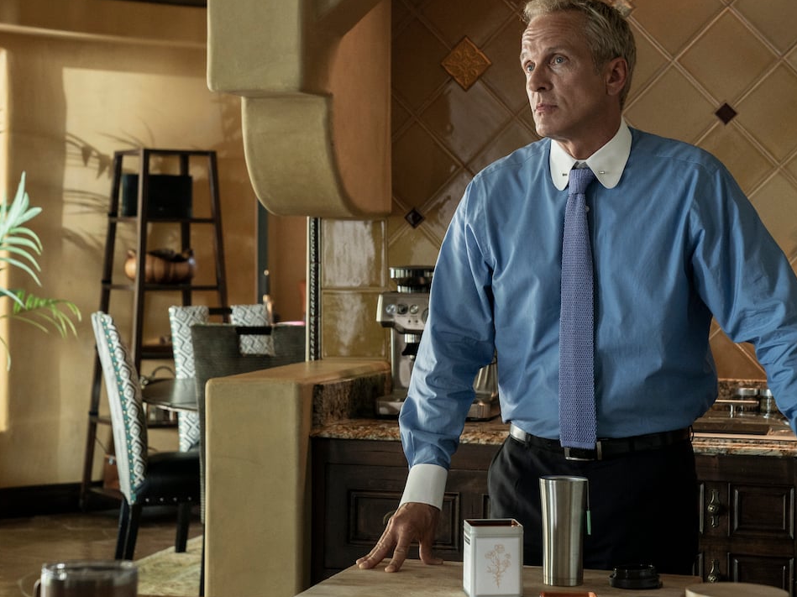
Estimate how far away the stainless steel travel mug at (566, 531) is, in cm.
147.5
